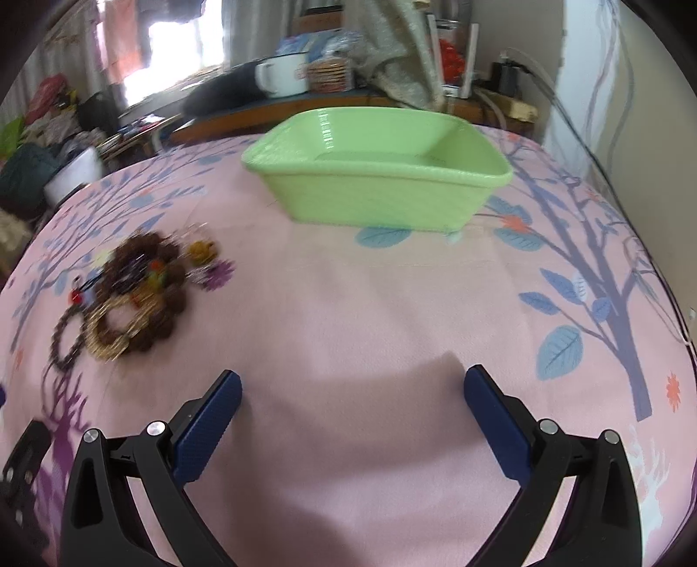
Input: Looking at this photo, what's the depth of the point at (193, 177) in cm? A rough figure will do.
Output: approx. 27 centimetres
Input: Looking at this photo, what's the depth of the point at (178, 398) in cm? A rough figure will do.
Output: approx. 10 centimetres
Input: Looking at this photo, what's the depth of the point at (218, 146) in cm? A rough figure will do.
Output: approx. 34 centimetres
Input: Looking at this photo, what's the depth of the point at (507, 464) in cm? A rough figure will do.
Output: approx. 6 centimetres
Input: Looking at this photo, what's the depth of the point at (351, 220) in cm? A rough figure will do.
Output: approx. 17 centimetres
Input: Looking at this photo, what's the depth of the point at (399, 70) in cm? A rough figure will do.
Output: approx. 31 centimetres
